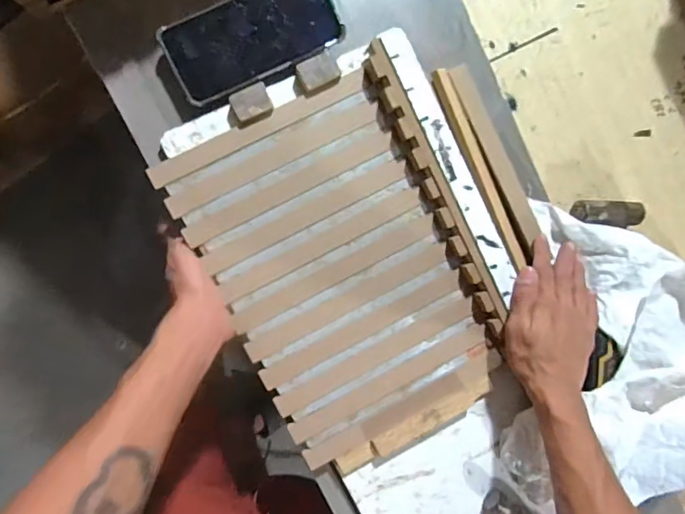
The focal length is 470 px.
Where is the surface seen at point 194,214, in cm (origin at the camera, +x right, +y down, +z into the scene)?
(-14.2, -4.1, 45.4)

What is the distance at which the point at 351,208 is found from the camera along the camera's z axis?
0.48 meters

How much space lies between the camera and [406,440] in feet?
1.59

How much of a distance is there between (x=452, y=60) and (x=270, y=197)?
0.24 m

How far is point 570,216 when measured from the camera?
0.52 metres

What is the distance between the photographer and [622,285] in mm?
523

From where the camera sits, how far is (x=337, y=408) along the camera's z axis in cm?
48.8

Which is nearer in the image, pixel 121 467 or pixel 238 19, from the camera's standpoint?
pixel 121 467

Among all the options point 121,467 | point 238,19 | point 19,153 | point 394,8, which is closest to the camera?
point 121,467

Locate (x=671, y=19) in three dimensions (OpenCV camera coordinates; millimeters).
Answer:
(381, -275, 546)

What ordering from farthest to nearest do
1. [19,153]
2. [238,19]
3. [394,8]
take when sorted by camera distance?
[19,153], [394,8], [238,19]

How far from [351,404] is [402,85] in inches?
12.72

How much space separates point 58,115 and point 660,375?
1257mm

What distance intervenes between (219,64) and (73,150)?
0.88 metres

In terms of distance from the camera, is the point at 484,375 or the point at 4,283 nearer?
the point at 484,375

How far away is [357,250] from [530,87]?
270 mm

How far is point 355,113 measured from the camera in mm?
467

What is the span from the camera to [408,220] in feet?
1.59

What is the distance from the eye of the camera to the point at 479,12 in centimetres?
51.3

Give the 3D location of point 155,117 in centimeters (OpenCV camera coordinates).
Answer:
(-18.6, -13.9, 47.0)

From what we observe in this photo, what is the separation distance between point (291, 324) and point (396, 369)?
119mm

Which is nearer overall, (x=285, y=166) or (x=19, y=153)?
(x=285, y=166)

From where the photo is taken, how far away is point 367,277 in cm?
48.2
